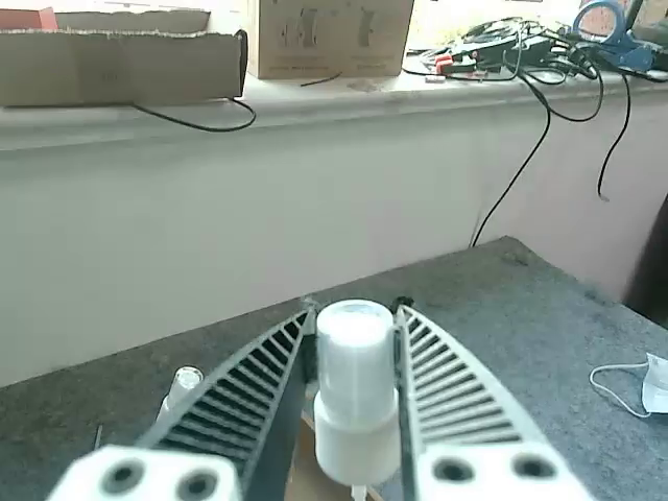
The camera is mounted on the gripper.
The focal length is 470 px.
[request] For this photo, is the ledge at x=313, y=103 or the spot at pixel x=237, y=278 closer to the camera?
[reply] Should be the ledge at x=313, y=103.
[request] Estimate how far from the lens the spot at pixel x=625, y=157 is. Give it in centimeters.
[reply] That's 86.4 cm.
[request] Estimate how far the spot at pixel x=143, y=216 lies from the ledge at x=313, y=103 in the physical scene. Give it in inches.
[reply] Around 7.8 in.
